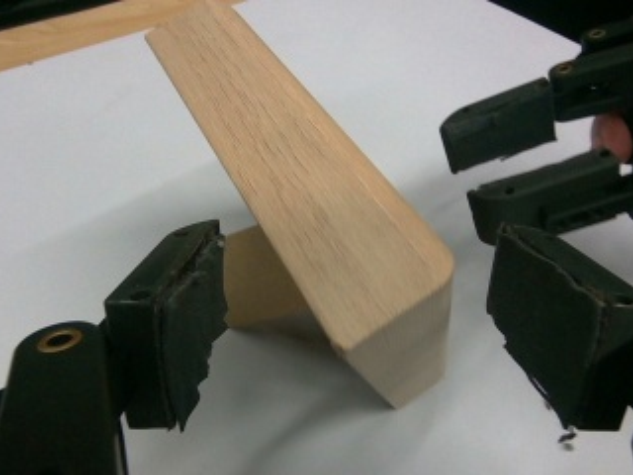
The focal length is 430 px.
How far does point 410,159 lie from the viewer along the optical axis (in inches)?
11.07

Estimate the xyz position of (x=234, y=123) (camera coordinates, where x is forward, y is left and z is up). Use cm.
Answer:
(10.9, 2.1, 2.9)

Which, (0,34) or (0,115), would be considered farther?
(0,34)

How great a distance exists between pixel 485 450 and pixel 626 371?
0.127 metres

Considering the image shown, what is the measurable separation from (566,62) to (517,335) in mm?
114

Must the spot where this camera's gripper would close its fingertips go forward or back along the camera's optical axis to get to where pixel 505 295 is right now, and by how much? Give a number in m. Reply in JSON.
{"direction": "back", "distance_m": 0.023}

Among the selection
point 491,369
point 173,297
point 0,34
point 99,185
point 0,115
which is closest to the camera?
point 173,297

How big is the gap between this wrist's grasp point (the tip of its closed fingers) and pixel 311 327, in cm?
9.6

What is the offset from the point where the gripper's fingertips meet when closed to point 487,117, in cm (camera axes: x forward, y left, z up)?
(3.7, -5.0, 5.0)

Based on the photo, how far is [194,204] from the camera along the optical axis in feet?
0.792

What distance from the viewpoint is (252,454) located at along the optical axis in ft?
0.548

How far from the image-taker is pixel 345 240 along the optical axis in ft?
0.290

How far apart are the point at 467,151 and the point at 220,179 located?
149 millimetres

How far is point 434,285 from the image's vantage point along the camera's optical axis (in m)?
0.081

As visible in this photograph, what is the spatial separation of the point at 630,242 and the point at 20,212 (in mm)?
346

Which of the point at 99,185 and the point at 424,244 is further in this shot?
the point at 99,185

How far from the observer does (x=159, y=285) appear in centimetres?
7.2

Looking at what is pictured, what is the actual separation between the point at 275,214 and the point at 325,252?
15 millimetres

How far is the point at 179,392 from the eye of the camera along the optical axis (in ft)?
0.242

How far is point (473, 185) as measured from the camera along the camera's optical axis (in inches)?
10.72

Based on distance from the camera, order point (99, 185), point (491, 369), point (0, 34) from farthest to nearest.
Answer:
point (0, 34), point (99, 185), point (491, 369)

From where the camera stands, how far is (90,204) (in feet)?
0.769

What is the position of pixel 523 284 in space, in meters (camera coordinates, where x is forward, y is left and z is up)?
(0.085, -0.041, -0.009)

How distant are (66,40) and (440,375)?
1.300ft

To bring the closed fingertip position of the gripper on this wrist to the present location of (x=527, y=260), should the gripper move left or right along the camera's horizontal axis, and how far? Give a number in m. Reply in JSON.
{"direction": "right", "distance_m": 0.031}

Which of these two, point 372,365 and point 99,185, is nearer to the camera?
point 372,365

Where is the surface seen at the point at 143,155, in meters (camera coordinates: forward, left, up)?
(0.261, 0.105, 0.050)
